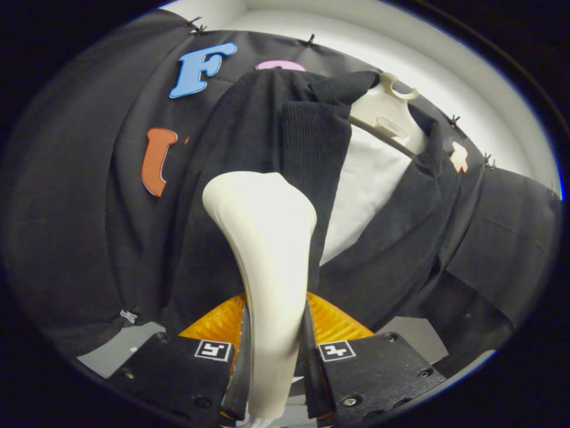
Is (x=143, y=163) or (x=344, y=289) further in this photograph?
(x=143, y=163)

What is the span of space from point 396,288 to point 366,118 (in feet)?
0.82

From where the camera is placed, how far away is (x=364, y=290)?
195 mm

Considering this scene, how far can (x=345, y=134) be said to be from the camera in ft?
0.55

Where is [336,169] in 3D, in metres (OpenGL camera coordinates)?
(0.049, 0.049, -0.175)

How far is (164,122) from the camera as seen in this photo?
56.1 cm

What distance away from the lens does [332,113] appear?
162 millimetres

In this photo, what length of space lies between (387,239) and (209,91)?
0.79 meters

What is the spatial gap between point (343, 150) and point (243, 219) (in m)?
0.13

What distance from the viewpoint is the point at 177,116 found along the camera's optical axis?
1.850 ft

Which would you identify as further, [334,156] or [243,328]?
[334,156]

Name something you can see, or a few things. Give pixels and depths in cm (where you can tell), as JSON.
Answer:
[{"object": "jacket", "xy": [250, 148], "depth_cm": 17.4}, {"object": "steamer", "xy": [265, 261], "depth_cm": 11.0}, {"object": "white shirt", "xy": [363, 184], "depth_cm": 19.7}, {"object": "grey floor", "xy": [124, 347]}, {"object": "white hanger", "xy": [390, 113]}, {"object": "ribbed collar", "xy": [313, 138], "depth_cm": 16.9}]

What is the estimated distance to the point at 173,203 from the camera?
0.20 metres

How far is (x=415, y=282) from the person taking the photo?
211 mm

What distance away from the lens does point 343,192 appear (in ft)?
0.65

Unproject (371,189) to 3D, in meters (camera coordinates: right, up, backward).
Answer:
(0.096, 0.032, -0.197)

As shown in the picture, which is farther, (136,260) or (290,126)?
(136,260)

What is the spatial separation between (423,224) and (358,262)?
0.352 feet
